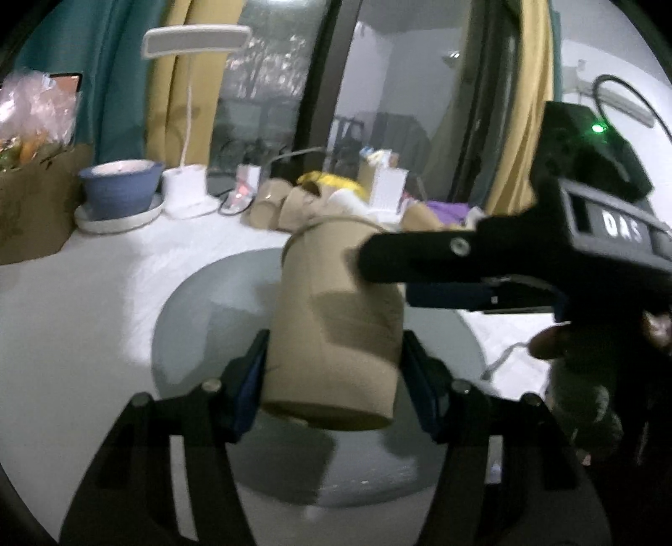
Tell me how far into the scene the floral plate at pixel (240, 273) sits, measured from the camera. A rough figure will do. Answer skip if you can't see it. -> skip
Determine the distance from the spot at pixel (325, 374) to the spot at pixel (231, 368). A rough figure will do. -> about 0.04 meters
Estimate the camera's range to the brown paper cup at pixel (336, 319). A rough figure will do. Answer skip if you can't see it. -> about 0.09 meters
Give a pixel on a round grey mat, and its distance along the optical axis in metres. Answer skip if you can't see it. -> (202, 319), 0.20 meters
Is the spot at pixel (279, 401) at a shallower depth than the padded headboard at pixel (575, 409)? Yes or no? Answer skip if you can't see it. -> skip
